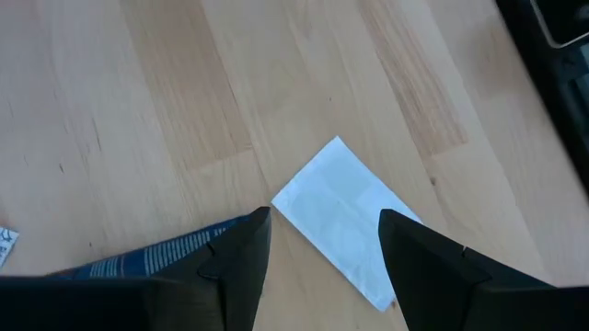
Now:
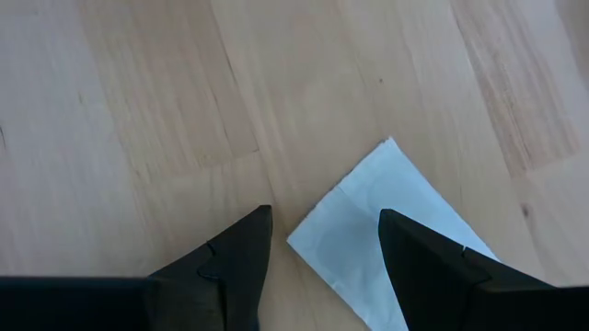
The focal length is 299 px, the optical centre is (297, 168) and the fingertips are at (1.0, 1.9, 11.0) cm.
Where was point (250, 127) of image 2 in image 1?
[247, 135]
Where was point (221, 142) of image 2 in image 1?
[228, 142]
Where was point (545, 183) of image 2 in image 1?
[446, 162]
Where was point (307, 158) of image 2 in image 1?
[284, 152]
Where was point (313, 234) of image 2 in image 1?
[289, 199]
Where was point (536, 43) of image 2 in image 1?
[433, 73]
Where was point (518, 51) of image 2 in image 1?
[422, 78]
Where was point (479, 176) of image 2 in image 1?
[399, 160]
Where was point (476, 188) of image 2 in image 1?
[398, 168]
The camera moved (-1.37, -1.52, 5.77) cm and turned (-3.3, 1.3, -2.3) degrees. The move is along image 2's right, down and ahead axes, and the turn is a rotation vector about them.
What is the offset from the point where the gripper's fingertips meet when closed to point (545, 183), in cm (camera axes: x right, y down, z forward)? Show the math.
Same point in image 1: (446, 162)
Lens distortion: small
With the camera's turn undone = (446, 162) rotated by (3.3, -1.3, 2.3) degrees = (438, 151)
Shift in x = 438 - 545 = -107 px
Pixels from centre = 438 - 297 = 141 px
Depth = (focal length * move right - pixels from centre * move ahead) / shift = (299 * (-1.37) - 141 * 5.77) / (-107) = (-409.63 - 813.57) / (-107) = -1223.2 / (-107) = 11.4 cm
Right of the camera = (x - centre x) * depth / focal length = (545 - 297) * 11.4 / 299 = 9.5 cm
Down from the camera = (y - centre y) * depth / focal length = (183 - 168) * 11.4 / 299 = 0.6 cm
From the fingertips = (right, down, depth) - fingertips = (9.5, 0.6, 11.4) - (1.0, 1.9, 11.0) = (8.5, -1.3, 0.4) cm
Between the fingers? no
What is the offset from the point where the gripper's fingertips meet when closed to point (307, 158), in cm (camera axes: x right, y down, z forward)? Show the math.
Same point in image 1: (284, 152)
Lens distortion: small
With the camera's turn undone = (284, 152) rotated by (3.3, -1.3, 2.3) degrees = (278, 134)
Shift in x = 278 - 307 = -29 px
Pixels from centre = 278 - 297 = -19 px
Depth = (focal length * move right - pixels from centre * move ahead) / shift = (299 * (-1.37) - (-19) * 5.77) / (-29) = (-409.63 - (-109.63)) / (-29) = -300 / (-29) = 10.3 cm
Right of the camera = (x - centre x) * depth / focal length = (307 - 297) * 10.3 / 299 = 0.3 cm
Down from the camera = (y - centre y) * depth / focal length = (158 - 168) * 10.3 / 299 = -0.3 cm
From the fingertips = (right, down, depth) - fingertips = (0.3, -0.3, 10.3) - (1.0, 1.9, 11.0) = (-0.7, -2.2, -0.7) cm
Between the fingers? no
